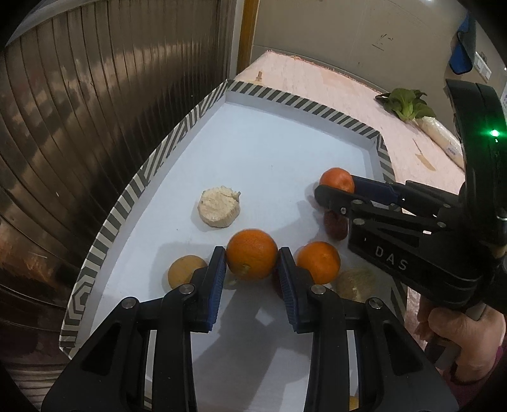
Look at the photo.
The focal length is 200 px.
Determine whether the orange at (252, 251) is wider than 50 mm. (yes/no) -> no
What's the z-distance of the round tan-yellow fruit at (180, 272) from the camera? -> About 107 mm.
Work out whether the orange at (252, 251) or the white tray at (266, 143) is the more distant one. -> The white tray, I'd say.
